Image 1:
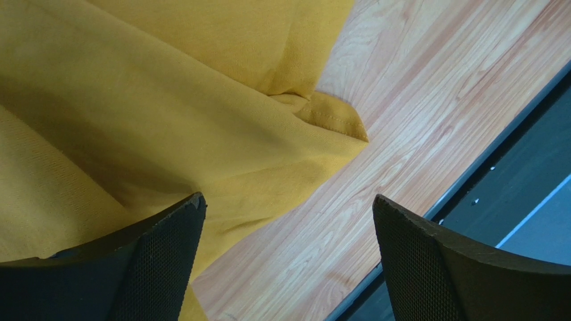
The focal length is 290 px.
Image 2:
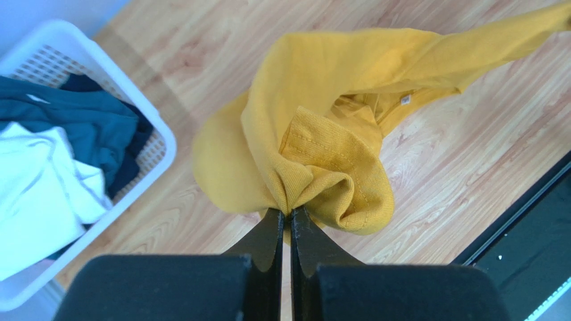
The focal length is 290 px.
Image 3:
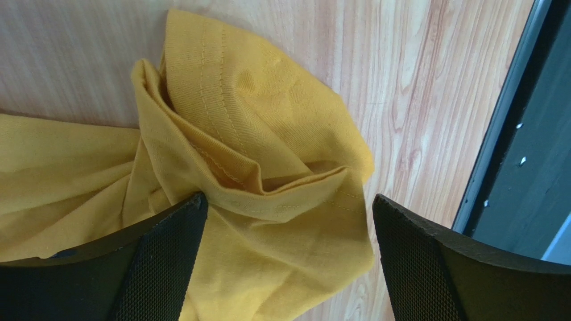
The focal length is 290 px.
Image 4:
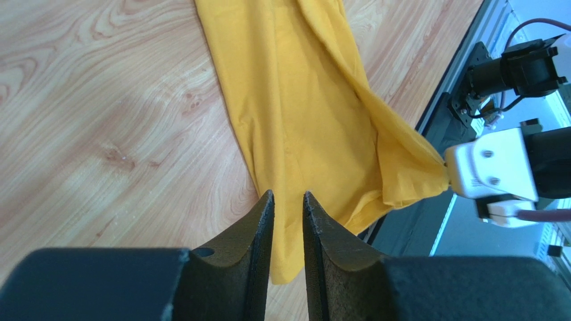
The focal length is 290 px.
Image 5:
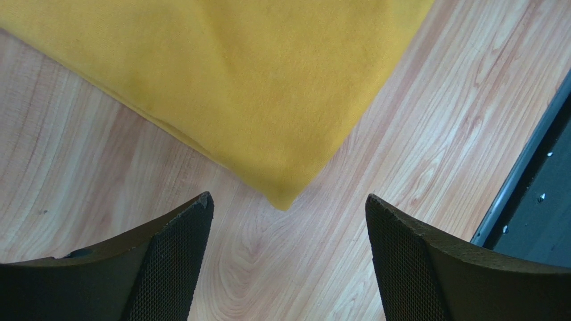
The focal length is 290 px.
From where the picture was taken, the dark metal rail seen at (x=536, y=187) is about 9.5 inches away.
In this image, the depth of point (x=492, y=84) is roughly 8.0 inches.
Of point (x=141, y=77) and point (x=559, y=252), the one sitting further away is point (x=559, y=252).
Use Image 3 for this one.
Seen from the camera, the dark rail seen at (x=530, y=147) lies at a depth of 8.6 inches.
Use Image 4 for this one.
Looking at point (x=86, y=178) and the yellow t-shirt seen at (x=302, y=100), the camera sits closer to point (x=86, y=178).
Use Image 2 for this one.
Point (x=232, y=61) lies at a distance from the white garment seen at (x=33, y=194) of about 14.0 inches.
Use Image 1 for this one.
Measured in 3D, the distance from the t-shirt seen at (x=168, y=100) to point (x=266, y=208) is 3.4 inches.
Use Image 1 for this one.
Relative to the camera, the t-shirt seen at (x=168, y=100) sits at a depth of 5.4 inches.
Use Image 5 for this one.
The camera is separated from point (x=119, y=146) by 5.9 inches.
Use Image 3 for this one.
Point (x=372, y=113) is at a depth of 6.4 inches.
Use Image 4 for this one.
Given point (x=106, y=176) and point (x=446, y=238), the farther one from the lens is point (x=446, y=238).
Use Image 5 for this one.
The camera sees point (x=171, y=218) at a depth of 4.1 inches.
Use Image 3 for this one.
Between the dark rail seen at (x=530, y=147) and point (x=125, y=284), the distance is 10.7 inches.
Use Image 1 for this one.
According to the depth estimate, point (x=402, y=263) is 4.3 inches from the camera.
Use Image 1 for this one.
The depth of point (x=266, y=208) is 7.2 inches.
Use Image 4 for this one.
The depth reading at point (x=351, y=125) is 15.9 inches.
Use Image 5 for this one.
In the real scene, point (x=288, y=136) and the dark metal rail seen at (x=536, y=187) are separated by 8.9 inches, point to point.
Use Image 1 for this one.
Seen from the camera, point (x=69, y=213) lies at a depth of 4.1 inches.
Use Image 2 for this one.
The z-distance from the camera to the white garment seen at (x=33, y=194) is 16.1 inches.
